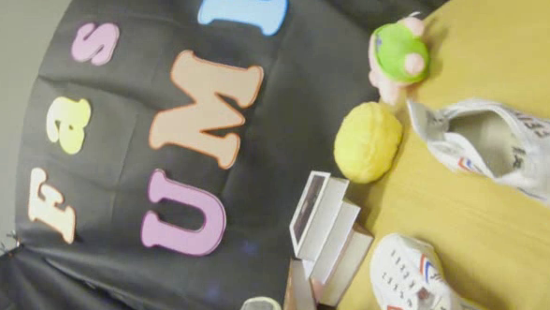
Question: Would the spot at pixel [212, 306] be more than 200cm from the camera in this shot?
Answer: No.

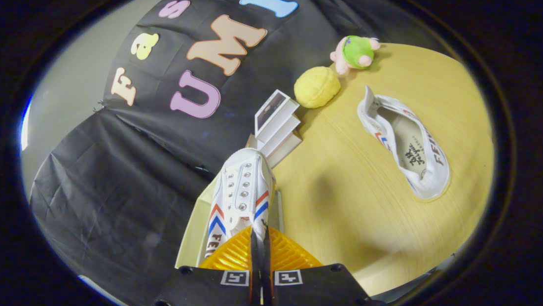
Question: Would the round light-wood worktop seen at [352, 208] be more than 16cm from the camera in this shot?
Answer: Yes.

